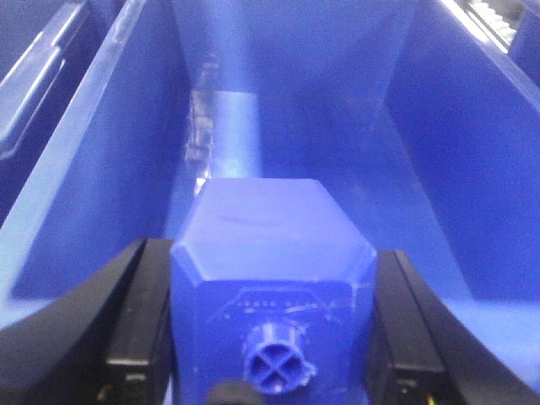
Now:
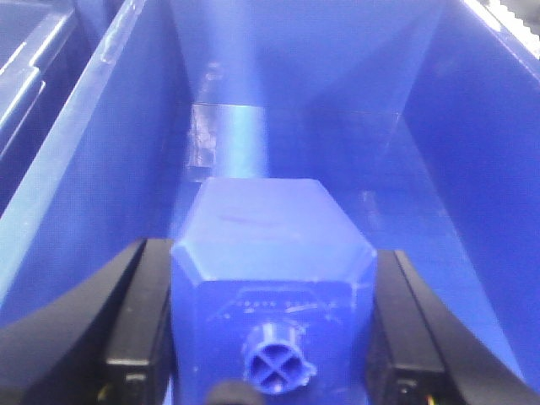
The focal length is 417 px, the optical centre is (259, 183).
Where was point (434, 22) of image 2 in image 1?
[411, 15]
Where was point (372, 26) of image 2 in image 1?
[354, 19]
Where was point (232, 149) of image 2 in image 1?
[227, 131]
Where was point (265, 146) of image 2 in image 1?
[257, 128]
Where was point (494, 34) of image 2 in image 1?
[458, 23]
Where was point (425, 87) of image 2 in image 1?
[403, 74]
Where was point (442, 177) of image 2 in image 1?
[416, 154]
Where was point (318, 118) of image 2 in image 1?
[307, 104]
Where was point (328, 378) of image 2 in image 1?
moved
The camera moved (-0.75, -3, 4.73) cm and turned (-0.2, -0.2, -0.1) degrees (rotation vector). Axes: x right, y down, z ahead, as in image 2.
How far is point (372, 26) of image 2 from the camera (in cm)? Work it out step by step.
Same point in image 1: (354, 19)
Lens distortion: small
Corrected for the turn = (354, 19) rotated by (0.2, 0.2, 0.1) degrees = (356, 17)
Parallax in x = 356 - 372 = -16 px
Pixels from centre = 356 - 259 = 97 px
Depth = (focal length * move right - pixels from centre * move ahead) / parallax = (417 * (-0.75) - 97 * 4.73) / (-16) = (-312.75 - 458.81) / (-16) = -771.56 / (-16) = 48.2 cm
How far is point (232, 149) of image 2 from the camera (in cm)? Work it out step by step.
Same point in image 1: (227, 131)
Lens distortion: small
Corrected for the turn = (227, 131) rotated by (0.2, 0.2, 0.1) degrees = (229, 129)
Parallax in y = 129 - 149 = -20 px
Pixels from centre = 129 - 183 = -54 px
Depth = (focal length * move down - pixels from centre * move ahead) / parallax = (417 * (-3) - (-54) * 4.73) / (-20) = (-1251 - (-255.42)) / (-20) = -995.58 / (-20) = 49.8 cm
